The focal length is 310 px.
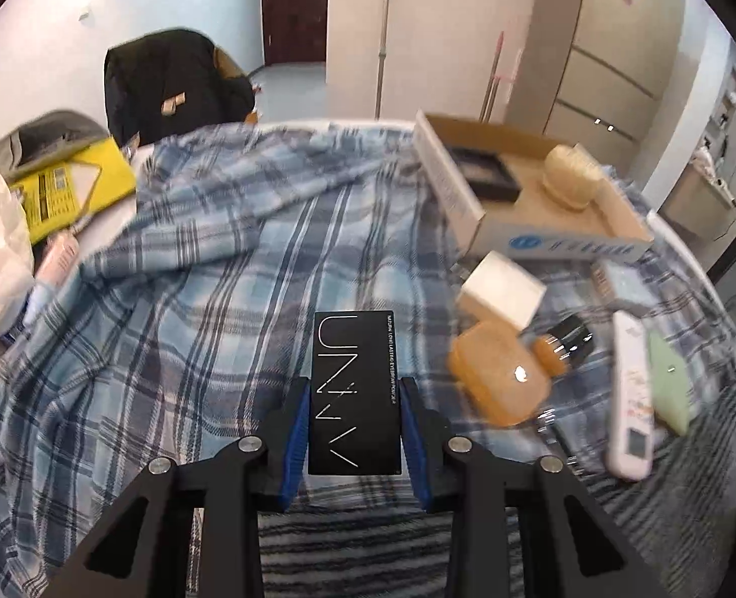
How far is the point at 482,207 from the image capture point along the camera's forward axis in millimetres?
266

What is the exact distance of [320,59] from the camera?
3.066 metres

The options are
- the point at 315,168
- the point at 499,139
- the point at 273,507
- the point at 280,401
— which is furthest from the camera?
the point at 499,139

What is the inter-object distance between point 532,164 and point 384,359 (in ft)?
1.175

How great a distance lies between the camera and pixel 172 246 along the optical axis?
0.592 feet

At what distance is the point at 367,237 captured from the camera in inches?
8.79

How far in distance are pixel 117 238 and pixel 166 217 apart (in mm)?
47

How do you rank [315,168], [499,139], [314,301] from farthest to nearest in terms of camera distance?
[499,139] → [315,168] → [314,301]

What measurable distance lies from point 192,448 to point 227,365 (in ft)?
0.175

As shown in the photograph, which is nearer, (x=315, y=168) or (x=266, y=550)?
(x=266, y=550)

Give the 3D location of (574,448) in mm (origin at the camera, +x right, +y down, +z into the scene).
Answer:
(131, 92, 145)

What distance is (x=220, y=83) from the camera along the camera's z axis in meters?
0.926

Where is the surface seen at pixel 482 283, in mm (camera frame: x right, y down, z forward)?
(73, -10, 189)

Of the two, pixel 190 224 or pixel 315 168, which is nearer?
pixel 190 224

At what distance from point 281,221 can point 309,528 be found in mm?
213

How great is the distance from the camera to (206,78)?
87.0 centimetres

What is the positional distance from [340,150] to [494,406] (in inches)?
10.79

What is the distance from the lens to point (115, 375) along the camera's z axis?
0.472 feet

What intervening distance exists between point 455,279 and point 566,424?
0.127 meters

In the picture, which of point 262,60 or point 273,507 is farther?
point 262,60

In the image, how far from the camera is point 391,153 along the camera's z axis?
307mm

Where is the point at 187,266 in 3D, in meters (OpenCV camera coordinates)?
(-0.130, -0.024, 0.196)

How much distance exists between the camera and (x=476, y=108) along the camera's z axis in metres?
1.328
